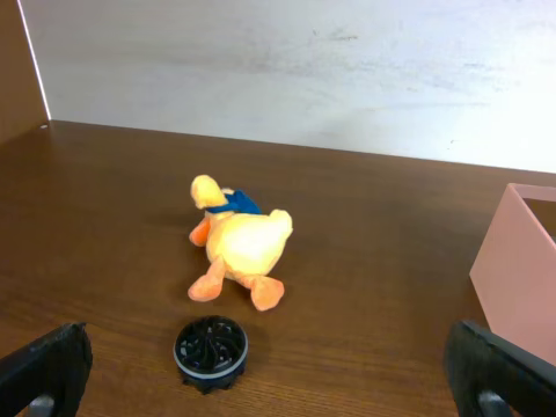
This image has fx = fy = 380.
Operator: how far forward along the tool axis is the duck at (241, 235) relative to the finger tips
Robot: 20.9 cm
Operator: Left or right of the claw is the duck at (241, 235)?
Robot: left
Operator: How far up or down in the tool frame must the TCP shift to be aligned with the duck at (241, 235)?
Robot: 9.0 cm down
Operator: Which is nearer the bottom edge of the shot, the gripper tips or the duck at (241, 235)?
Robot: the gripper tips
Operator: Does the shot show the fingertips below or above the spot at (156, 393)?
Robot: above
